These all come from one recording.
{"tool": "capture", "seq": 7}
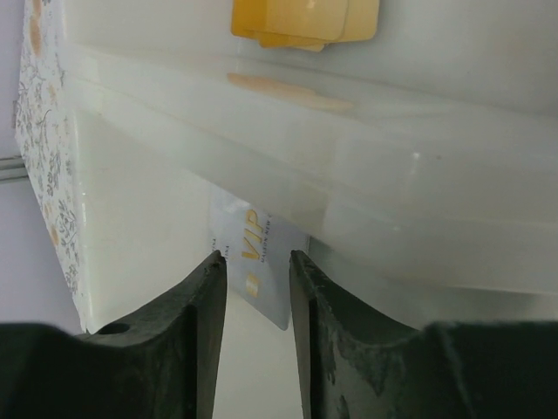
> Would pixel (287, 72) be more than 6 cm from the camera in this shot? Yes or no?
yes
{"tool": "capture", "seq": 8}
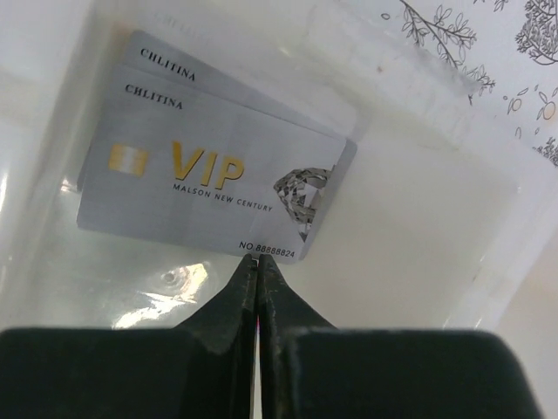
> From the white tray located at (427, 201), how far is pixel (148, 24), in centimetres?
14.3
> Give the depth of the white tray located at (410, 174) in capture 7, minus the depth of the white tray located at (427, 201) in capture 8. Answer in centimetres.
-13.4
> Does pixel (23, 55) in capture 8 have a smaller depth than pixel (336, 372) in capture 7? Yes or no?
no
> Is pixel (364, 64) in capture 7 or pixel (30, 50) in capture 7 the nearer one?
pixel (364, 64) in capture 7
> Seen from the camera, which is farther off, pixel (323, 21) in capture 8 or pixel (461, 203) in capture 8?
pixel (461, 203) in capture 8
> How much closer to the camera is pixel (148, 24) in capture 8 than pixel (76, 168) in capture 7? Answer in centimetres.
2.8
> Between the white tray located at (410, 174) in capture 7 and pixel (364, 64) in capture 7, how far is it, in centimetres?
9.5
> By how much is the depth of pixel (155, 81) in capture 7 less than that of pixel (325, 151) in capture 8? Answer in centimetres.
6.2
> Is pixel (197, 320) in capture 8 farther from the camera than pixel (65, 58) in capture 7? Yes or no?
no
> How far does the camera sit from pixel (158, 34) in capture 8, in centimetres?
11.9
